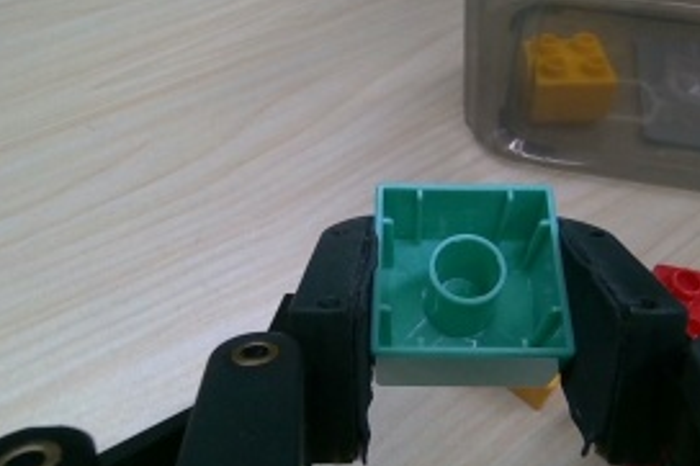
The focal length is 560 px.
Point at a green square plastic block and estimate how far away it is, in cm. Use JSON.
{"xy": [464, 263], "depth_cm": 10.8}
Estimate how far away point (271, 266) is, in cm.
19.6
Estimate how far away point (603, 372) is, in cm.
7.8
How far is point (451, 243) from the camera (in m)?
0.101
